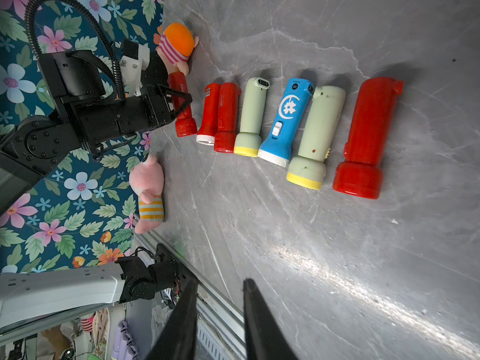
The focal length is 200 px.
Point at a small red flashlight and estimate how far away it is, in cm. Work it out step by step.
Location: (230, 91)
Edge pixels: (223, 152), (231, 83)
Size in the image = sqrt((231 - 223)**2 + (152 - 83)**2) = 69 px
Physical size ~ 12.0 cm
Depth = focal length * physical size / size in the image = 200 * 12.0 / 69 = 34.8 cm
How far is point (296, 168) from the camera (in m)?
0.264
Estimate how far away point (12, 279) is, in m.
0.321
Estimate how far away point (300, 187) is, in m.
0.304
